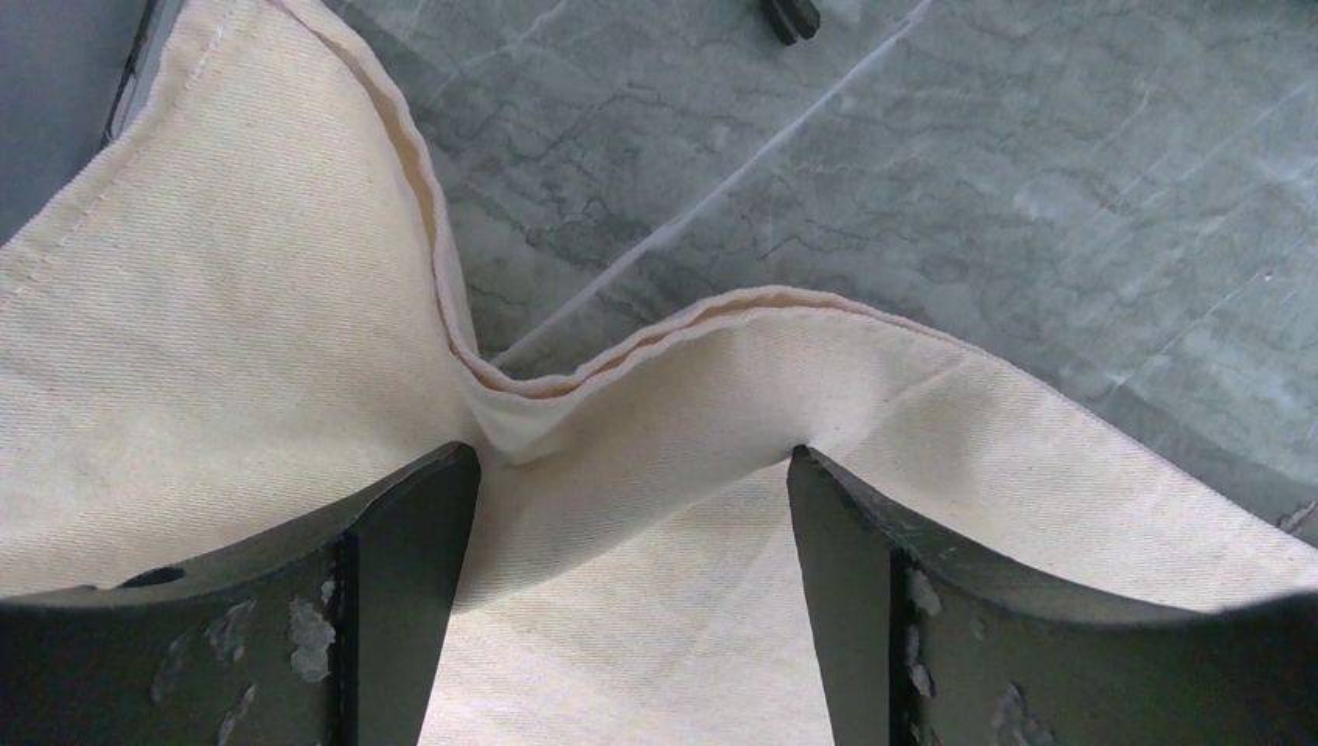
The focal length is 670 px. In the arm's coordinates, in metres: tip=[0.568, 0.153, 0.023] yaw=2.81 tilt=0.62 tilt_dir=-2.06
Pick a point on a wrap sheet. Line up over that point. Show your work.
Wrap sheet: at (240, 364)
Going straight down, the gripper lands at: (629, 455)
Error right in the picture ~ -0.080 m
Error up in the picture ~ 0.022 m
Picture right, in the arm's axes = (cos(yaw), sin(yaw)) = (cos(2.81), sin(2.81)) = (-0.946, 0.326)
Picture up, in the arm's axes = (-sin(yaw), cos(yaw)) = (-0.326, -0.946)
Move = error right * picture right + error up * picture up = -0.080 * (-0.946, 0.326) + 0.022 * (-0.326, -0.946) = (0.069, -0.047) m
New position = tip + move = (0.568, 0.153) + (0.069, -0.047) = (0.637, 0.106) m
Length of the move = sqrt(0.069**2 + (-0.047)**2) = 0.083 m
Already lined up (within 0.02 m)? 0.083 >= 0.02, so no
